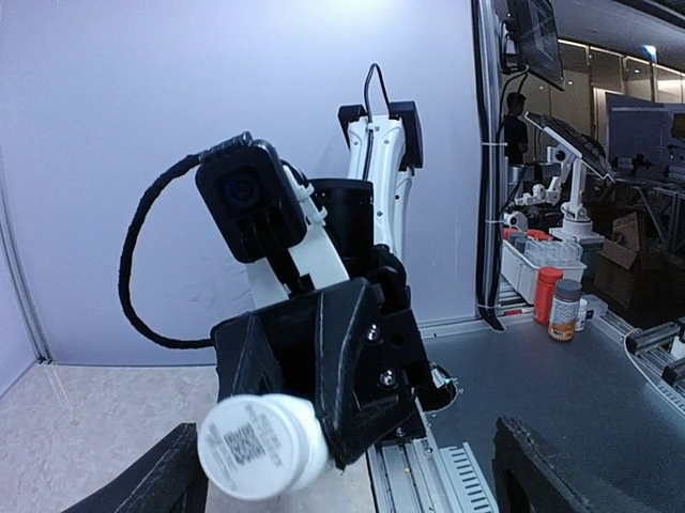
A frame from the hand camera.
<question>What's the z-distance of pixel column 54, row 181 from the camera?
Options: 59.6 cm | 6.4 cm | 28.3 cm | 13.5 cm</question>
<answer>59.6 cm</answer>
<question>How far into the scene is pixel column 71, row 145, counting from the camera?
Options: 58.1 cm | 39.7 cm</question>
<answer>58.1 cm</answer>
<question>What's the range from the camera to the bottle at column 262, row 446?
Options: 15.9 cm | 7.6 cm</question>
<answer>7.6 cm</answer>
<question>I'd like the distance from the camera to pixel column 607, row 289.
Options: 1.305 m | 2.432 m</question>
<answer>2.432 m</answer>
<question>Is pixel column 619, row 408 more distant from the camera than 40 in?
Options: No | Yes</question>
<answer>No</answer>
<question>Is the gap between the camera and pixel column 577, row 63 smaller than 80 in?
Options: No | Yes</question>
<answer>No</answer>
